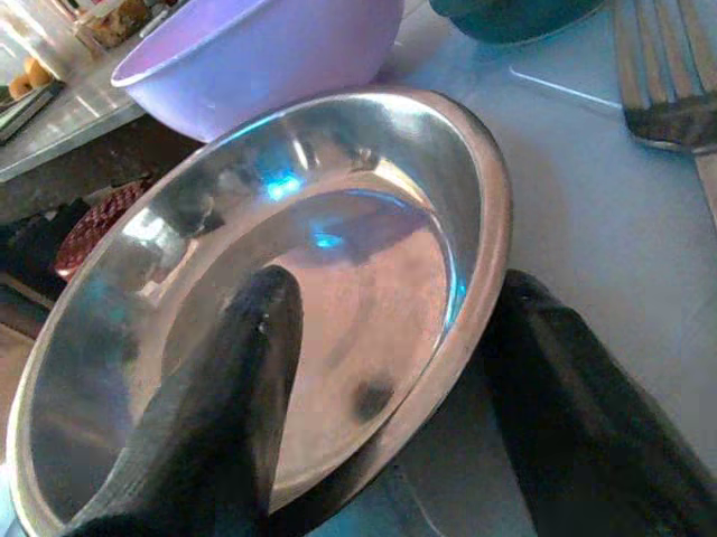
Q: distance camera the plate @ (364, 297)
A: 5.5 inches
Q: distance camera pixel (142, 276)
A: 7.6 inches
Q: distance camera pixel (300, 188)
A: 7.5 inches
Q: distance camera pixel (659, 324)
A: 3.6 inches
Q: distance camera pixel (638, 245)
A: 4.1 inches
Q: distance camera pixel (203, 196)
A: 7.6 inches
